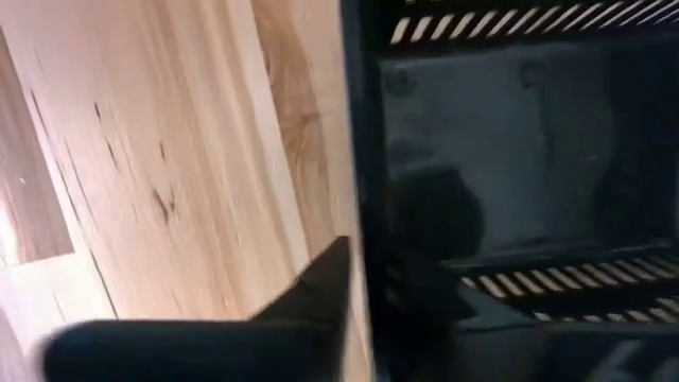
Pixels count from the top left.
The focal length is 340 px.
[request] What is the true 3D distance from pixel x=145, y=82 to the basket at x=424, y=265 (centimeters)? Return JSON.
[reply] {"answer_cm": 11.4}
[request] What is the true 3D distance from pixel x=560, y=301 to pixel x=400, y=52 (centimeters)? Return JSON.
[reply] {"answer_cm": 11.5}
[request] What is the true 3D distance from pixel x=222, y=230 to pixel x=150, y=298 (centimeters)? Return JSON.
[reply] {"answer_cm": 3.9}
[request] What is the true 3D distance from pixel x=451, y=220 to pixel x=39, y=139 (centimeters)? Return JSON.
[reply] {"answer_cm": 15.8}
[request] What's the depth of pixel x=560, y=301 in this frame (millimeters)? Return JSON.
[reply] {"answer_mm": 133}
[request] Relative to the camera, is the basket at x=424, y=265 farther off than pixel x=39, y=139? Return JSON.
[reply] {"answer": false}
